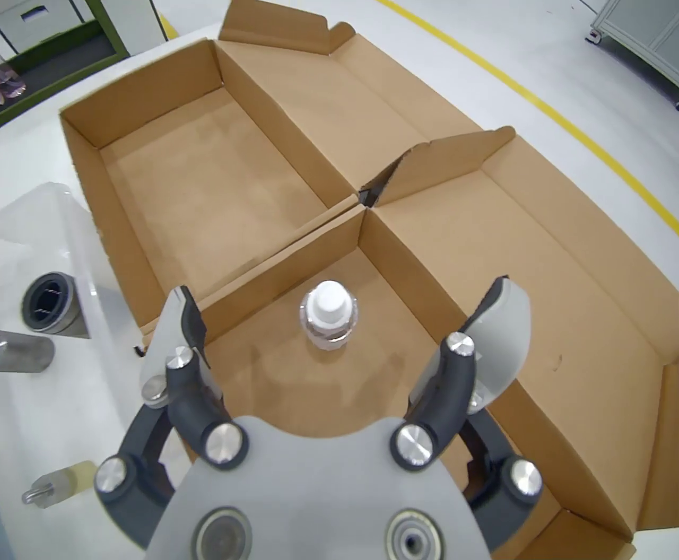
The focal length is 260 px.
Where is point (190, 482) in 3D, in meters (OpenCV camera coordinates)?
(-0.030, 0.045, 0.051)

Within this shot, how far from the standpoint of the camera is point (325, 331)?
0.455ft

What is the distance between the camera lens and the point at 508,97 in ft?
4.28

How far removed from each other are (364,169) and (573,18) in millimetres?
3300

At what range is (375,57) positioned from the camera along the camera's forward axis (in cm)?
39.6

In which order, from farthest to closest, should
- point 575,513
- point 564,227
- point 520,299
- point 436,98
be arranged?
point 436,98 > point 564,227 > point 575,513 > point 520,299

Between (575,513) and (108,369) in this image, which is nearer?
(108,369)

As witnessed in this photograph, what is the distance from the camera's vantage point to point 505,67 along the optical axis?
4.642ft

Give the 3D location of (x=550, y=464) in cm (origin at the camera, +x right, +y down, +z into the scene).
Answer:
(17.4, 15.5, 18.0)

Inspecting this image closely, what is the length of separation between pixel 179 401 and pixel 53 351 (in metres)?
0.31

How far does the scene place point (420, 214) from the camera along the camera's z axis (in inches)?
9.11

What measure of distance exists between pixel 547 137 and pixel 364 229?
1577 millimetres

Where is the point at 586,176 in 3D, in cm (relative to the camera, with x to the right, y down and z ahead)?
(124.8, -44.5, 112.7)

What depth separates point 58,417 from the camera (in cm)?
22.5

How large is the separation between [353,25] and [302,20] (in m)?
1.65

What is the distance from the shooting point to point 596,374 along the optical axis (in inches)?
7.50

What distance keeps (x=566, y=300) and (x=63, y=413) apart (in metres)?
0.50

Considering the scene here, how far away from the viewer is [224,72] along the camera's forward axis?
13.33 inches

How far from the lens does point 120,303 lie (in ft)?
0.70

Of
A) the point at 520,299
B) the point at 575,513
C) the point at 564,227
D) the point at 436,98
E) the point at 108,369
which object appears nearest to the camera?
the point at 520,299

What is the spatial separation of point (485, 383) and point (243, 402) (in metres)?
0.21

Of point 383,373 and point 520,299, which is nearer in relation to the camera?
point 520,299

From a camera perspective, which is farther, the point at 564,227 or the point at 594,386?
the point at 564,227
